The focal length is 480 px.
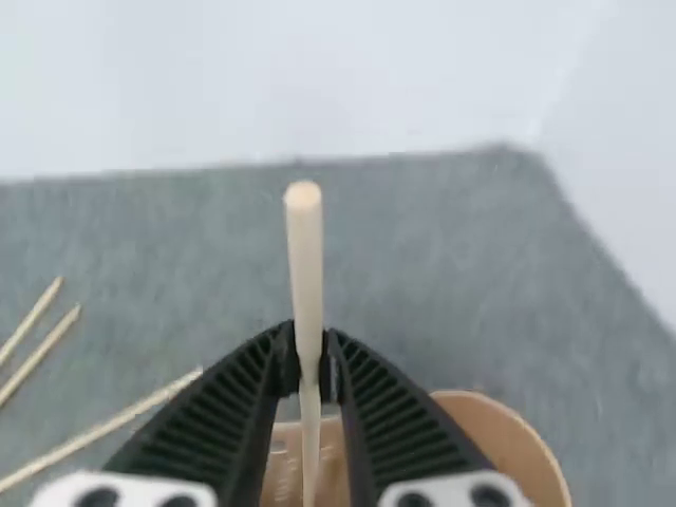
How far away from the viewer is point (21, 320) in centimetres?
39.2

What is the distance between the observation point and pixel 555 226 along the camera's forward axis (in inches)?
20.03

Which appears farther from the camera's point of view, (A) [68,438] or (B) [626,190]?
(B) [626,190]

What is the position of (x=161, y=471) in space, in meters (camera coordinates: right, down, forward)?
(-0.029, 0.037, 0.080)

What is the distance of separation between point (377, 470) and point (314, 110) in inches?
18.16

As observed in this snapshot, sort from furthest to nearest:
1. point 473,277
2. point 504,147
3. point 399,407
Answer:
point 504,147 → point 473,277 → point 399,407

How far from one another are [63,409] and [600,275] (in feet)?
1.584

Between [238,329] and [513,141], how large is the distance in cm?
42.2

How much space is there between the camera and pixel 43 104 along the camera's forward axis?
0.430 meters

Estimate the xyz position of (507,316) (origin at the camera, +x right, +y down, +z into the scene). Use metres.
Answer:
(0.155, 0.059, 0.429)

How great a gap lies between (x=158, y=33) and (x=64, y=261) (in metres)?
0.216

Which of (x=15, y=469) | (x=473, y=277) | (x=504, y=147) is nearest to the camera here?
(x=15, y=469)

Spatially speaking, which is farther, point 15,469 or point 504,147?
point 504,147

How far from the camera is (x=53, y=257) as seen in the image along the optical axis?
0.433 meters

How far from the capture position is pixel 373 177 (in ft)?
1.733

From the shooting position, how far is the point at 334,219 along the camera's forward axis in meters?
0.485

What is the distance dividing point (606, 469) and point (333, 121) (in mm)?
398

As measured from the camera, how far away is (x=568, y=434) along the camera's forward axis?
1.204ft

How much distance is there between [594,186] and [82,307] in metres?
0.532

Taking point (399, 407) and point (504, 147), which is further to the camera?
point (504, 147)

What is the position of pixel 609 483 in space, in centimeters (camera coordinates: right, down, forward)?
(19.9, 16.8, 34.6)

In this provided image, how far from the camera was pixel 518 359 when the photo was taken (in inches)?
15.85

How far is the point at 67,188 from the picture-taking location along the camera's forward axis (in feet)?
1.589
